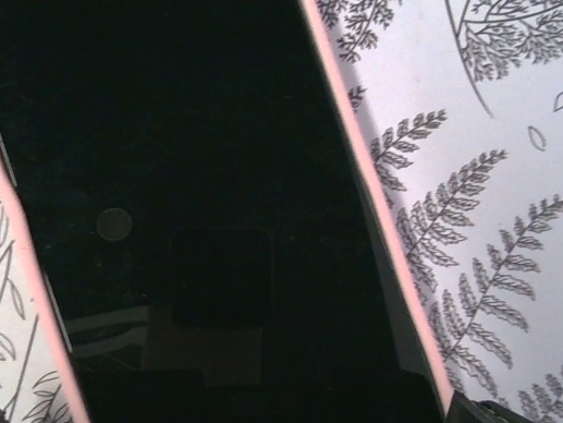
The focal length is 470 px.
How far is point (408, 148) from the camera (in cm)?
11.3
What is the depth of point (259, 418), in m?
0.104
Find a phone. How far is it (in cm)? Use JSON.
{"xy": [176, 147], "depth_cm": 10.7}
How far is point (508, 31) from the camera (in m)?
0.116
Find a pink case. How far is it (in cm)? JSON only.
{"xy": [372, 188], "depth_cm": 11.1}
